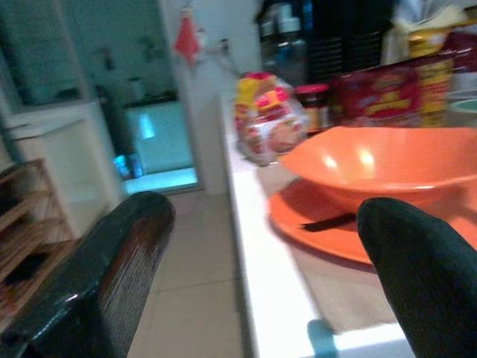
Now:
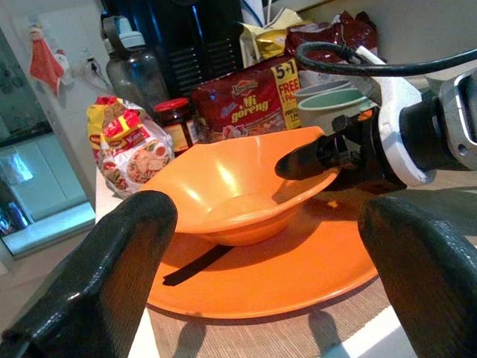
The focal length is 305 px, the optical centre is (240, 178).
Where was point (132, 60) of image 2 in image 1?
[285, 43]
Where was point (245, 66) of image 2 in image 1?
[389, 62]
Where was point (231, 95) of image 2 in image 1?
[374, 87]
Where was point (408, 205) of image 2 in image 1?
on the gripper
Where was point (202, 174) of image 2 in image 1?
[342, 153]
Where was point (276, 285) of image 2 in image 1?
hidden
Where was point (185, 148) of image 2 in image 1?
[318, 129]
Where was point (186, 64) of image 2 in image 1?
[327, 53]
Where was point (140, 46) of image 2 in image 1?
[295, 32]
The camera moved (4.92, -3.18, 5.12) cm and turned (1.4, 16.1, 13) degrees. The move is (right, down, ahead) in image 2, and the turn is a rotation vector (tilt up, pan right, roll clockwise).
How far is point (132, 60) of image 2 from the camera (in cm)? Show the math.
In image 1: (285, 43)
Lens distortion: small
With the camera's turn undone = (285, 43) rotated by (-1.4, -16.1, -13) degrees = (169, 53)
Parallax in x = 169 - 132 = 37 px
Pixels from centre = 169 - 240 = -71 px
Depth = (focal length * move right - pixels from centre * move ahead) / parallax = (305 * 4.92 - (-71) * 5.12) / 37 = (1500.6 - (-363.52)) / 37 = 1864.12 / 37 = 50.4 cm
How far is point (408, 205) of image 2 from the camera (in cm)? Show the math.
In image 1: it moves with the camera, so can't triangulate
Estimated depth ~ 8.4 cm
